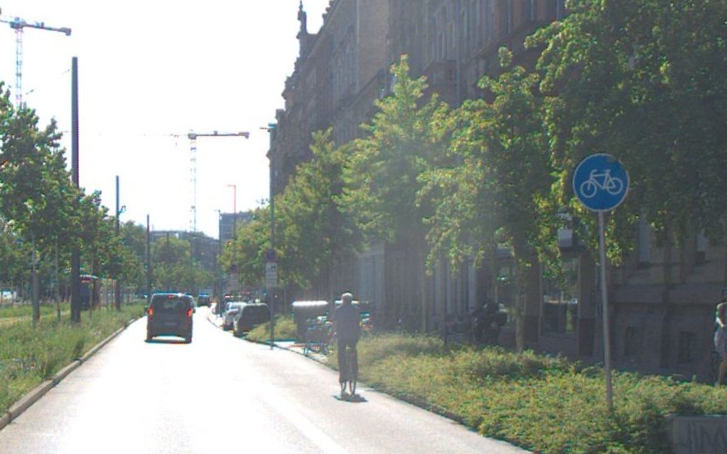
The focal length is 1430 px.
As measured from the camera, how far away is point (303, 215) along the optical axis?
189ft

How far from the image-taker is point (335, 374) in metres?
32.2

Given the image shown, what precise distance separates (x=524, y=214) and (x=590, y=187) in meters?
10.5

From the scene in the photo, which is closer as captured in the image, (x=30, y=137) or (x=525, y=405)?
(x=525, y=405)

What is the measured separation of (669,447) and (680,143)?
301 centimetres

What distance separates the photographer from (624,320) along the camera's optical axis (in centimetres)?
3441

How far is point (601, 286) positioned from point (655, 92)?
1979cm

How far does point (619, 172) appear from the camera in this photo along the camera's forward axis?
52.3 ft

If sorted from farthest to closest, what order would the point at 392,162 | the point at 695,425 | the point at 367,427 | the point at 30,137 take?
the point at 392,162, the point at 30,137, the point at 367,427, the point at 695,425

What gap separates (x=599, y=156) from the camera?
15990 millimetres

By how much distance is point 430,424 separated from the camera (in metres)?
19.7

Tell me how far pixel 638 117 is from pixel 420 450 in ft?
14.0

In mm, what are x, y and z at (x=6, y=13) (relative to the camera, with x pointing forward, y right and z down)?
(17076, -4318, -2474)

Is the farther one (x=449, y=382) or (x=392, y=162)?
(x=392, y=162)

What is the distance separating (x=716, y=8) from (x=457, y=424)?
6.42 meters

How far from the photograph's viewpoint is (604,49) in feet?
57.0

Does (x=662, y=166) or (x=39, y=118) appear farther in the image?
(x=39, y=118)

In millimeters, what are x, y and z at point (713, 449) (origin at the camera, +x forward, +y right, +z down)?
(15036, 3552, 2181)

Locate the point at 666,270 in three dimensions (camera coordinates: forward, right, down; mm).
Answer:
(31349, 6402, 904)

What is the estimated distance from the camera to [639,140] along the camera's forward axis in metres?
18.1

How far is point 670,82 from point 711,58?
0.83 m

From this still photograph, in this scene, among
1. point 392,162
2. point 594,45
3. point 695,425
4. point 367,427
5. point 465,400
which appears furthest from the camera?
point 392,162

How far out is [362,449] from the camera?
15732mm
